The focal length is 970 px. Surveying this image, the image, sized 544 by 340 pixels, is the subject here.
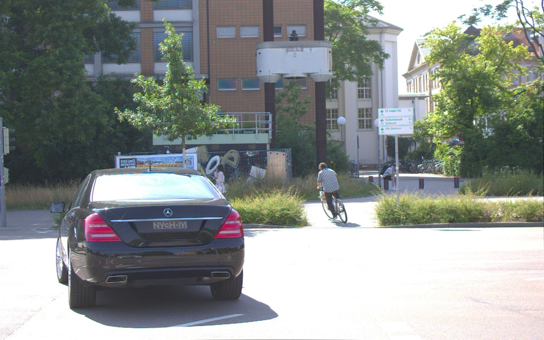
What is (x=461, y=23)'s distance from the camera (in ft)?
219

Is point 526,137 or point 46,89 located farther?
point 526,137

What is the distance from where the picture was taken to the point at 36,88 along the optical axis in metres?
40.2

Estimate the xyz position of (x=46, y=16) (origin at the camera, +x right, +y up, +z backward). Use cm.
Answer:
(-966, 642, -4186)

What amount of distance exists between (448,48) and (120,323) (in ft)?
194

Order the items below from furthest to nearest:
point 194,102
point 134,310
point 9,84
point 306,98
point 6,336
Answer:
1. point 306,98
2. point 9,84
3. point 194,102
4. point 134,310
5. point 6,336

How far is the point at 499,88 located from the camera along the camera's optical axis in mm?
65180

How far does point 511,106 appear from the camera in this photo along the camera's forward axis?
215 feet

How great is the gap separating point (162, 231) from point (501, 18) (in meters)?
51.5

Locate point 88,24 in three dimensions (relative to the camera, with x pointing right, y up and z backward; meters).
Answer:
(-7.84, 6.07, -41.79)

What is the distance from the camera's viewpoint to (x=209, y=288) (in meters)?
10.0

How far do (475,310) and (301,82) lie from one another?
1802 inches

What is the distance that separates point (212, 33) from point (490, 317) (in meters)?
59.1

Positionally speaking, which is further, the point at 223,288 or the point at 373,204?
the point at 373,204

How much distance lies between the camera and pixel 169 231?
9444mm

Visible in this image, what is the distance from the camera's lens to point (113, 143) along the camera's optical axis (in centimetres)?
4702

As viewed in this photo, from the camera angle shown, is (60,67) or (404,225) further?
(60,67)

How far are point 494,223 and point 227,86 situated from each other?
138 feet

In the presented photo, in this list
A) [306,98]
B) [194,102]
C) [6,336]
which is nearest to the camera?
[6,336]

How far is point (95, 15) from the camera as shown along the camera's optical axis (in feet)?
137

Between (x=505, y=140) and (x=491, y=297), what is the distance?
5059cm

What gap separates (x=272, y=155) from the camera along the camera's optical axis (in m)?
39.7

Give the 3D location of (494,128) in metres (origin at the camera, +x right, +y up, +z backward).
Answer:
(15.46, 2.58, -66.89)
